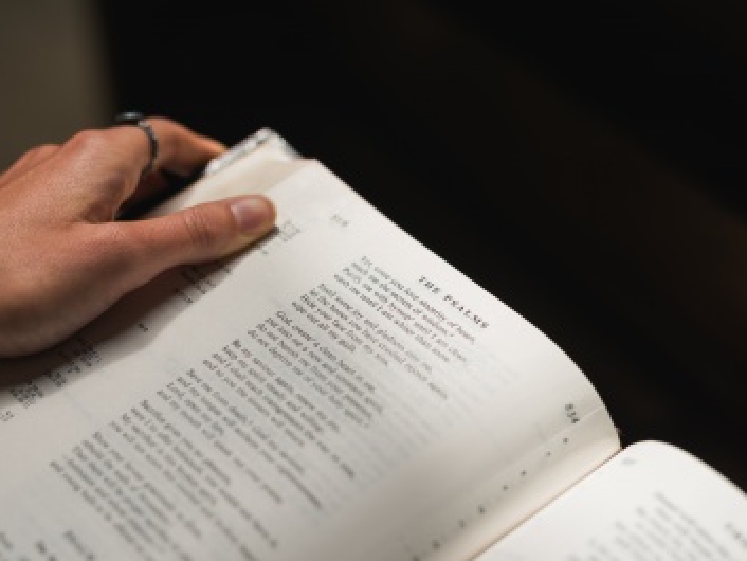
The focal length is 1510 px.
Distance of the ring at column 147, row 132 from the lens? Answer in a sentence.

Along the camera's viewing axis, the ring at column 147, row 132 is 21.4 inches out.

Find the depth of the point at column 521, row 172. Answer in a sentence.

From the viewpoint of this photo, the point at column 521, row 172 is 25.8 inches away.

What is the distance between the camera and the point at column 263, row 411? Answer in a sentence.

In camera coordinates, the point at column 263, row 411 has a depth of 18.4 inches.

